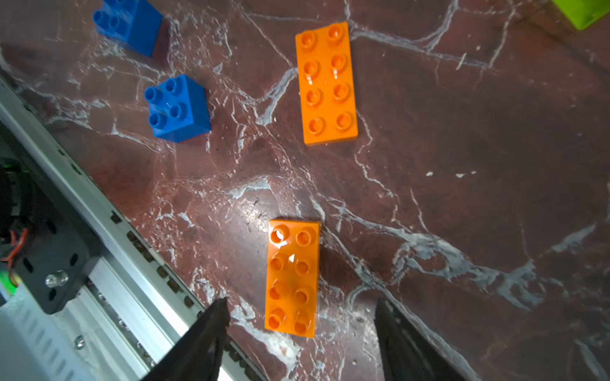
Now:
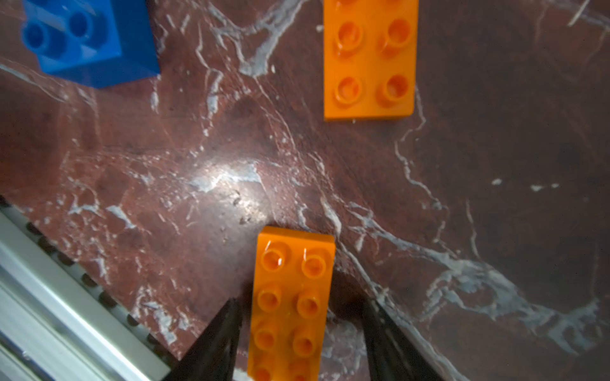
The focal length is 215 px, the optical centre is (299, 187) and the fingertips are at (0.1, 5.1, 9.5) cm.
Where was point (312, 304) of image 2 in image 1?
[305, 265]
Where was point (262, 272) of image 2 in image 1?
[271, 246]
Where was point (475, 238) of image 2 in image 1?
[421, 216]
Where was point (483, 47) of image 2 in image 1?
[402, 90]
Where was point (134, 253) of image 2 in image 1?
[192, 243]
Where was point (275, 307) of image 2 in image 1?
[280, 269]
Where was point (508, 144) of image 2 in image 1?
[432, 147]
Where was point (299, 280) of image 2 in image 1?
[295, 249]
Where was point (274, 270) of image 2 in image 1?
[278, 244]
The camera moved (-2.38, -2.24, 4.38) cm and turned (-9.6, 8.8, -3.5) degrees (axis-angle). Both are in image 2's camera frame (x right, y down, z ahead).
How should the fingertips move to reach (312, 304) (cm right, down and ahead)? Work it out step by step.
Match in image 1: (305, 265)
Lens distortion: small
Corrected for the turn = (305, 265) rotated by (9.6, -8.8, 3.5) degrees = (269, 226)
Disparity in y = 226 − 304 = -78 px
Pixels from centre = 226 − 187 = 39 px
Depth = (focal length × move down − pixels from centre × move ahead) ÷ disparity = (215 × (-2.24) − 39 × 4.38) ÷ (-78) = (-481.6 − 170.82) ÷ (-78) = -652.42 ÷ (-78) = 8.4 cm
Right of the camera ≈ 0.5 cm
Down from the camera ≈ 4.3 cm
Offset = (right, down, depth) − fingertips = (0.5, 4.3, 8.4) − (0.1, 5.1, 9.5) = (0.4, -0.8, -1.1) cm
Between the fingers? maybe
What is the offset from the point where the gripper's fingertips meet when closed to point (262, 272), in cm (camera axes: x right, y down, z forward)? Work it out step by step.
Match in image 1: (271, 246)
Lens distortion: small
Corrected for the turn = (271, 246) rotated by (9.6, -8.8, 3.5) degrees = (235, 207)
Disparity in y = 207 − 272 = -65 px
Pixels from centre = 207 − 187 = 20 px
Depth = (focal length × move down − pixels from centre × move ahead) ÷ disparity = (215 × (-2.24) − 20 × 4.38) ÷ (-65) = (-481.6 − 87.6) ÷ (-65) = -569.2 ÷ (-65) = 8.8 cm
Right of the camera ≈ -1.5 cm
Down from the camera ≈ 3.3 cm
Offset = (right, down, depth) − fingertips = (-1.5, 3.3, 8.8) − (0.1, 5.1, 9.5) = (-1.6, -1.8, -0.7) cm
Between the fingers? no
